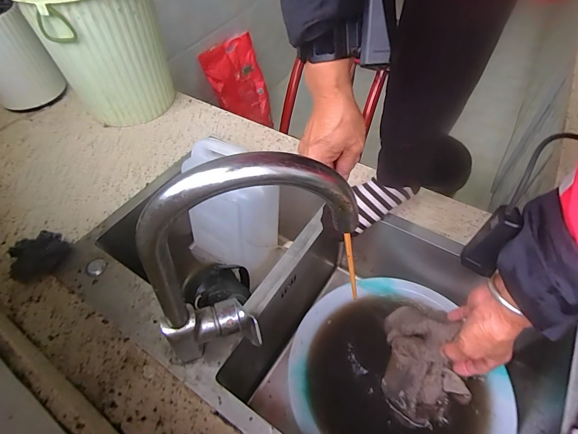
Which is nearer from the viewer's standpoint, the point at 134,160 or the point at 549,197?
the point at 549,197

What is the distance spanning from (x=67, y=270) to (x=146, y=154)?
29.8 centimetres

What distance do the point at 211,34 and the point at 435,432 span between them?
179.7 centimetres

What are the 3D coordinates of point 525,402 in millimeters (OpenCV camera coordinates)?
(348, 273, 504)

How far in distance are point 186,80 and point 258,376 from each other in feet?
4.97

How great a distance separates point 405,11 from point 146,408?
0.58 meters

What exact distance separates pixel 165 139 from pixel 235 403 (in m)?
0.58

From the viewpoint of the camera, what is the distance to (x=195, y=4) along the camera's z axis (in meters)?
1.57

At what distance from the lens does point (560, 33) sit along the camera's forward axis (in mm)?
1577

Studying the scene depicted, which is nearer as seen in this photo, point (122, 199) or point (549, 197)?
point (549, 197)

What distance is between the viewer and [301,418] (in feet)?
1.68

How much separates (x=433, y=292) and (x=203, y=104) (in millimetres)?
677

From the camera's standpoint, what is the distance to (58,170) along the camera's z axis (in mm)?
726

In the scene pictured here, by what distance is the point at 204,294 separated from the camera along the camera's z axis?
0.52m

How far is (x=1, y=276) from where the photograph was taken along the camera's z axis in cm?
56.2

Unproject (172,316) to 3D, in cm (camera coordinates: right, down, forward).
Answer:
(-12.5, 10.6, 36.7)

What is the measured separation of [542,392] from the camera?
0.49 m

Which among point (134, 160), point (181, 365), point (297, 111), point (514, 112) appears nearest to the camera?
point (181, 365)

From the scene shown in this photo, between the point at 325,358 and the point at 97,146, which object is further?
the point at 97,146

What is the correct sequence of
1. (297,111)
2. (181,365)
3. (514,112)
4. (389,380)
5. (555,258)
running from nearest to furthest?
1. (555,258)
2. (181,365)
3. (389,380)
4. (297,111)
5. (514,112)

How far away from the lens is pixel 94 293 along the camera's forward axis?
1.753 feet

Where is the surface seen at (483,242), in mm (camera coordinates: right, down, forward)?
(188, 24, 329)

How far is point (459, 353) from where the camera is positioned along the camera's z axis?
378 millimetres
